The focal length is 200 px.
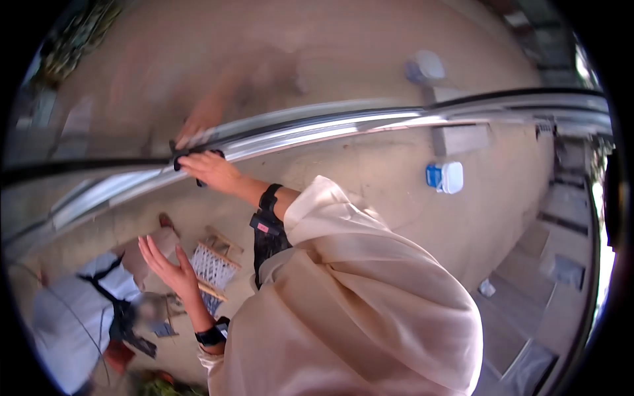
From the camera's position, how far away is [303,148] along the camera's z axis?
1299mm

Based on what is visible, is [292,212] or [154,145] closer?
[292,212]

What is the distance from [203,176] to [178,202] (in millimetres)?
880

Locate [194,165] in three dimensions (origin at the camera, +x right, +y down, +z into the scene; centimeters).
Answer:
(-25.0, -7.6, 38.5)

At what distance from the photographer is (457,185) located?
1397 mm

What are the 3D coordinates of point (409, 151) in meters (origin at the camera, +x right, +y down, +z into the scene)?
(0.792, -0.387, 1.452)

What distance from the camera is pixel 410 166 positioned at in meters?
1.498

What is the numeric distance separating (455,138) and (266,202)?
6.015 feet

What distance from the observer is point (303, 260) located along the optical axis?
28.5 centimetres

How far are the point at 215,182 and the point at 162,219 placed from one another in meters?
1.070

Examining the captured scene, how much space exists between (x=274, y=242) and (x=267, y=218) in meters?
0.246

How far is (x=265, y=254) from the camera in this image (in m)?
0.577

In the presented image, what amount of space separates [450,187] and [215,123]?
5.447 ft

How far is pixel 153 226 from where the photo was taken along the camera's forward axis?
3.691ft

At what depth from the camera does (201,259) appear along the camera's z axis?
39.79 inches

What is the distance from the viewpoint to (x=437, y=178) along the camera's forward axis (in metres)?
1.439

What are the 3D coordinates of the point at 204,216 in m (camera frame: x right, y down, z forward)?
(-0.677, 0.104, 1.171)

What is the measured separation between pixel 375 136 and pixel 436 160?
66.8 centimetres

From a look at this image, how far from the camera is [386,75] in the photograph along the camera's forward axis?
1258 millimetres
